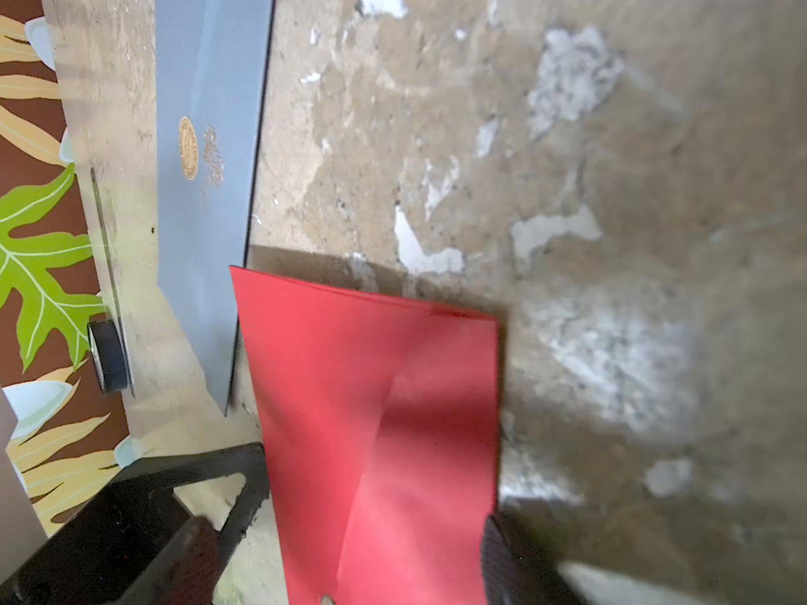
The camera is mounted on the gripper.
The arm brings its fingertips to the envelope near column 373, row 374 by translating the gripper 6mm to the right, 20mm up and 29mm forward.
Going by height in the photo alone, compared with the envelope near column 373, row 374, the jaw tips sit lower.
